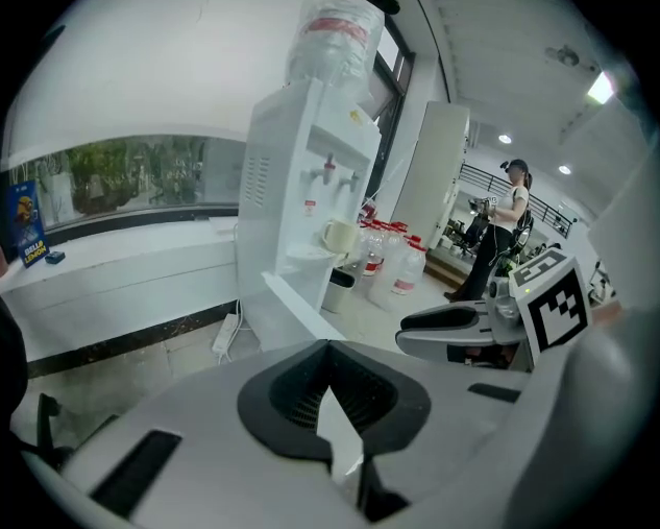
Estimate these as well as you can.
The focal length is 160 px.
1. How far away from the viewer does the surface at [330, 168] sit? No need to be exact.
About 31 cm
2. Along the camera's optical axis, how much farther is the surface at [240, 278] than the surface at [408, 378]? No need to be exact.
About 51 cm
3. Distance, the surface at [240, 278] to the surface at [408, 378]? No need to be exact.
About 64 cm
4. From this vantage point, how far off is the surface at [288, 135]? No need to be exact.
About 25 cm
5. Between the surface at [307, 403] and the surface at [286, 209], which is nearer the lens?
The surface at [307, 403]
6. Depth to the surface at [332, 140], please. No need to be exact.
About 30 cm
